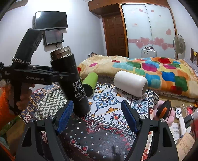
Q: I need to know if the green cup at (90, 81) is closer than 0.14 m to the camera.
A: no
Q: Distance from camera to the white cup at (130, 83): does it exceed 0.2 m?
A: yes
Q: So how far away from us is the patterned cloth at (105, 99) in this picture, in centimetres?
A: Roughly 30.0 cm.
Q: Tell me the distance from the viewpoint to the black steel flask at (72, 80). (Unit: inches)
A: Its depth is about 6.8 in.
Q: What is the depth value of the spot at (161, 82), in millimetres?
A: It's about 434 mm away.
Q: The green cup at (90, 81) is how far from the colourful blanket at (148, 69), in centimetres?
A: Approximately 57.1 cm.
